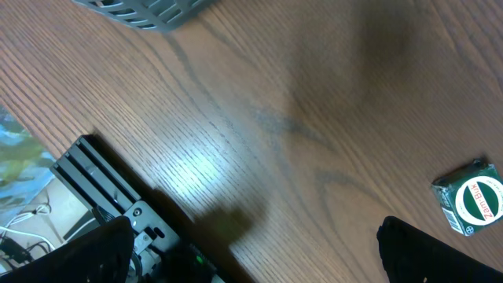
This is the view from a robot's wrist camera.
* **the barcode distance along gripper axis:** 6.3 inches
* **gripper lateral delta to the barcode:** 9.1 inches to the right
